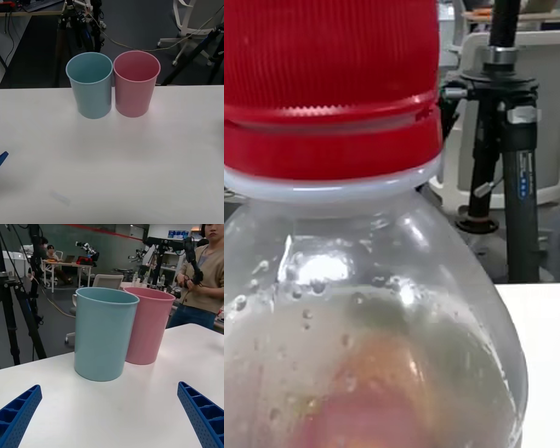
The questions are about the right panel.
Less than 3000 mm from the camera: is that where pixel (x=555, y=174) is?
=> yes
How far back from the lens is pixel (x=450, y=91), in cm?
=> 64.0
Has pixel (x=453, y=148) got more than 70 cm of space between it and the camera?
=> yes
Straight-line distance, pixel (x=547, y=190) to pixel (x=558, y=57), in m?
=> 0.447
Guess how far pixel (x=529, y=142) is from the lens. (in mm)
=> 611
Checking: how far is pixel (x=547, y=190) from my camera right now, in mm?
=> 1752
